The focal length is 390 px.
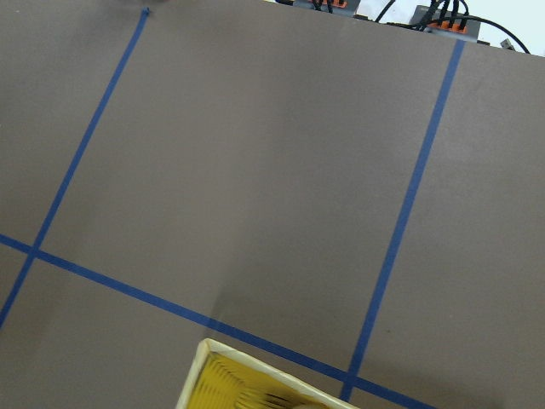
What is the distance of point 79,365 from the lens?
16.67 inches

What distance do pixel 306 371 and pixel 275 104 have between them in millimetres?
297

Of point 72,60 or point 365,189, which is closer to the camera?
point 365,189

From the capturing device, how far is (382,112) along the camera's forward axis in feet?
1.473

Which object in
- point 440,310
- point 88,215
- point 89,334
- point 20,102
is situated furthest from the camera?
point 20,102

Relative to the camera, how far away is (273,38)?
19.14 inches

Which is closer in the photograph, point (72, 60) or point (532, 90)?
point (532, 90)

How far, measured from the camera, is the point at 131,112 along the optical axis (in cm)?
48.6

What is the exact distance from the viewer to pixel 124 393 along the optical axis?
0.411 metres

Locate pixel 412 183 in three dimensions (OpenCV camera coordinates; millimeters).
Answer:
(152, -21, 427)

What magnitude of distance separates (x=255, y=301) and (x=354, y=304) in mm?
104

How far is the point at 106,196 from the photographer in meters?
0.464

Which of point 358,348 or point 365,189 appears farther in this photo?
point 365,189

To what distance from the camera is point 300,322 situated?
1.338 ft

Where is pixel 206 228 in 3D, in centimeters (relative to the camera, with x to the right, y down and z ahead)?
(-7.4, 2.9, 44.2)

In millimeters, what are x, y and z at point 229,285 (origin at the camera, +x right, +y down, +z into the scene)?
(-47, 89, 425)

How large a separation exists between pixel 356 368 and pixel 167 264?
227 mm

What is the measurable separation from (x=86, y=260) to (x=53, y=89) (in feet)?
0.755

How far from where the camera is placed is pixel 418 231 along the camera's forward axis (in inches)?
16.35

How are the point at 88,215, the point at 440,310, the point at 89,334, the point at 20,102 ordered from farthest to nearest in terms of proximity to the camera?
1. the point at 20,102
2. the point at 88,215
3. the point at 89,334
4. the point at 440,310

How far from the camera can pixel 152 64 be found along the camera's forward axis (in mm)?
498

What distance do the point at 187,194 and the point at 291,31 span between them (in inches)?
9.40

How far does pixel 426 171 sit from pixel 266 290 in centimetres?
21.5
